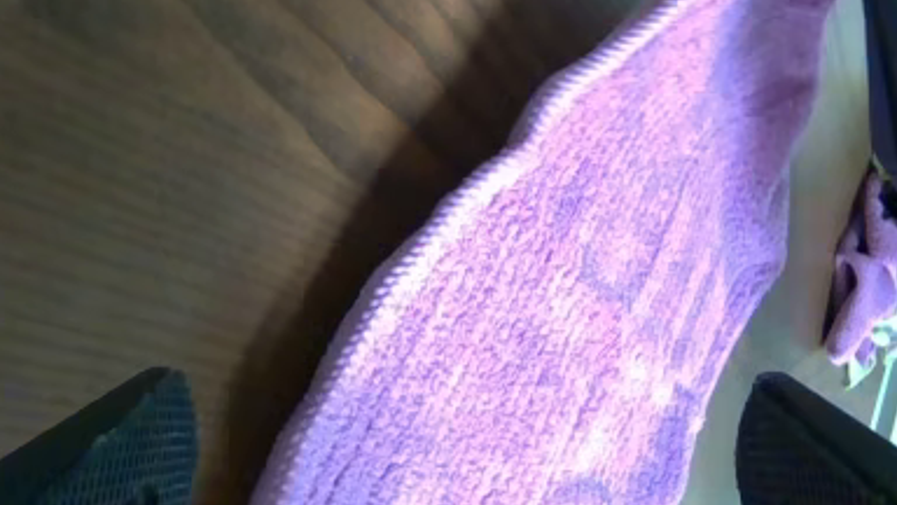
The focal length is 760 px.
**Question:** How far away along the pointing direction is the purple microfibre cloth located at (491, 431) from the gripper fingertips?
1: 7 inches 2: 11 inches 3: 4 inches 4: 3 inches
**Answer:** 3

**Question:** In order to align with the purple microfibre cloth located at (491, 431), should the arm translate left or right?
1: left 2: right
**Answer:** 2

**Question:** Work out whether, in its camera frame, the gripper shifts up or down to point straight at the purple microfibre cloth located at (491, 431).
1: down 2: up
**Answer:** 1

